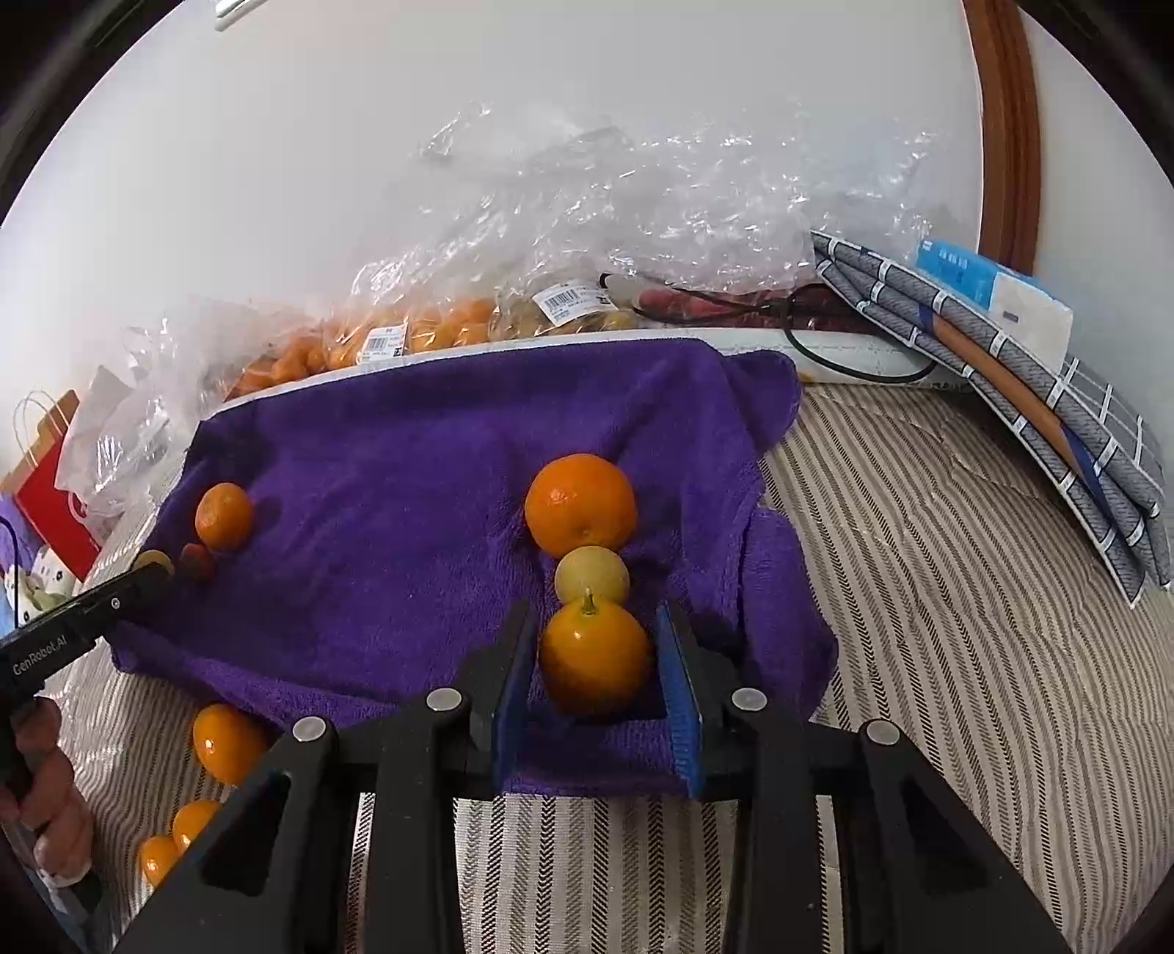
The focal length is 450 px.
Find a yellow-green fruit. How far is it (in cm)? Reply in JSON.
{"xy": [588, 568], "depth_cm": 13.6}
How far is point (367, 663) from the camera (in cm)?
14.8
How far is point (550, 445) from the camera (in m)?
0.22
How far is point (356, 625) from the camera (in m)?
0.16
